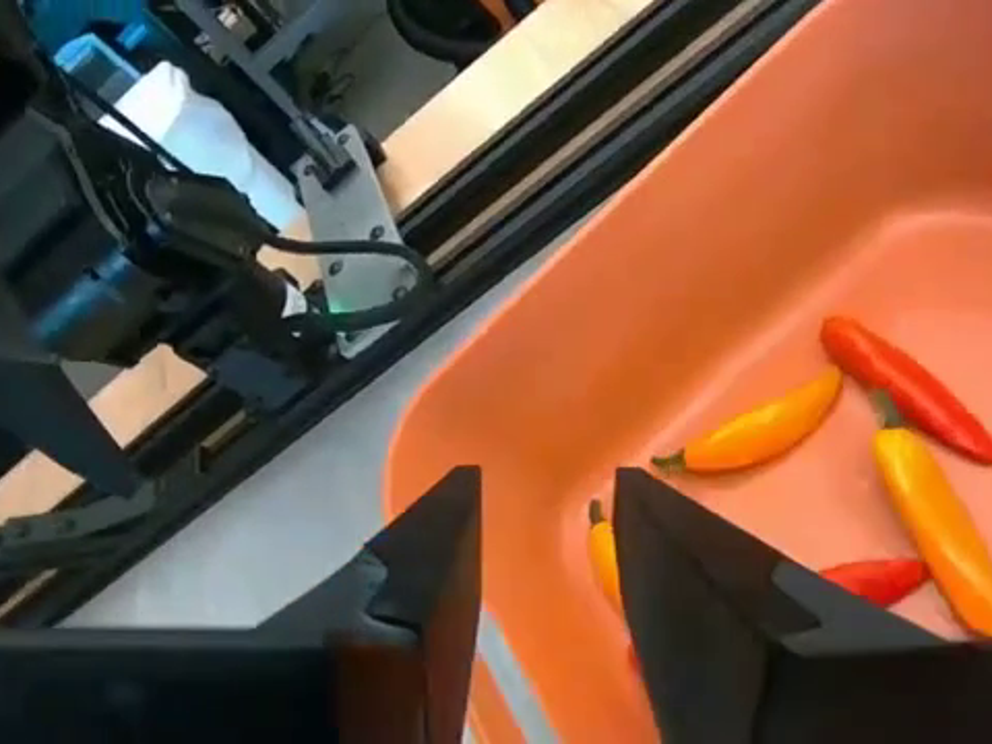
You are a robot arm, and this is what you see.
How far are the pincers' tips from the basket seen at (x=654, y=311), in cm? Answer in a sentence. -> The gap between the jaw tips and the basket seen at (x=654, y=311) is about 11.3cm.
